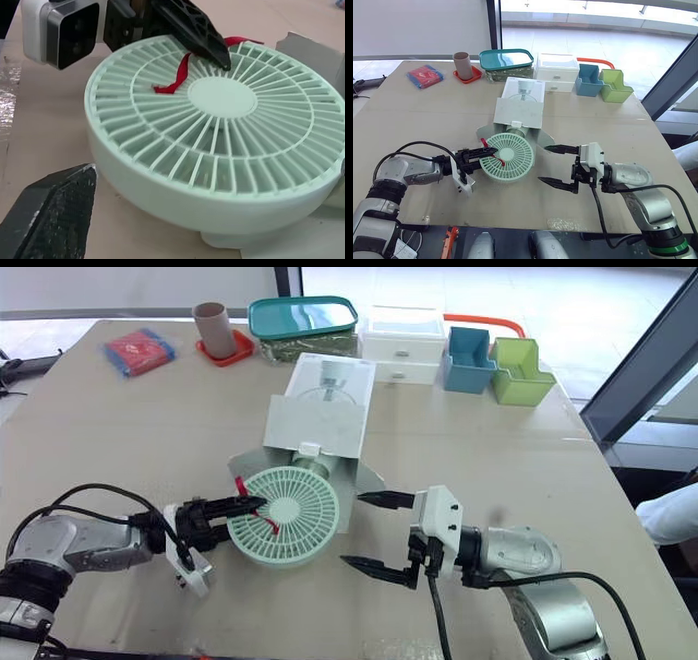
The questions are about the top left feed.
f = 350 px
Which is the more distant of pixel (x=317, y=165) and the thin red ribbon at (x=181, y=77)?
The more distant is the thin red ribbon at (x=181, y=77).
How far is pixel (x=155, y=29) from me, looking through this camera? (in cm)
Roughly 25.0 cm from the viewpoint.
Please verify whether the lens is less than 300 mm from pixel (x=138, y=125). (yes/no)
Yes
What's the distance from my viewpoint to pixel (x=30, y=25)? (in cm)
Somewhere near 23.3 cm.
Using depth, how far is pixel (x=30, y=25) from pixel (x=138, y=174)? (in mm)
approx 143 mm
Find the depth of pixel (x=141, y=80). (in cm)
Roughly 20.2 cm.
